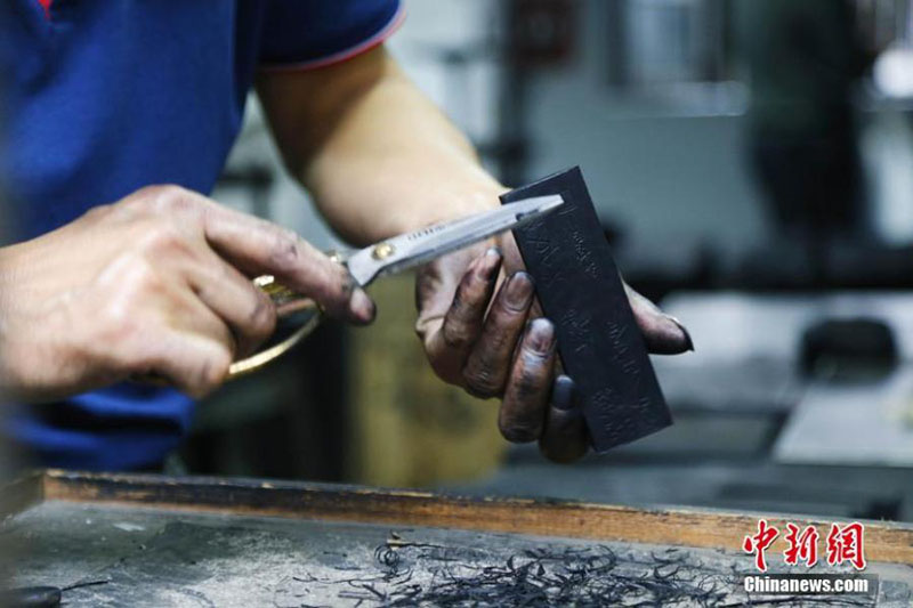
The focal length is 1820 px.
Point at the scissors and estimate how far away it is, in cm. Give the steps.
Position in the image: (393, 264)
Edge pixels: (228, 369), (559, 195)
Size in the image = sqrt((559 - 228)^2 + (369 - 195)^2) = 374 px
True size: about 15.5 cm
Distance from the camera = focal length * true size / size in the image = 1820 * 15.5 / 374 = 75.4 cm
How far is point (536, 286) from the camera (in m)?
0.783
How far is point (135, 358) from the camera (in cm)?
65.5
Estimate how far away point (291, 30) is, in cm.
94.5
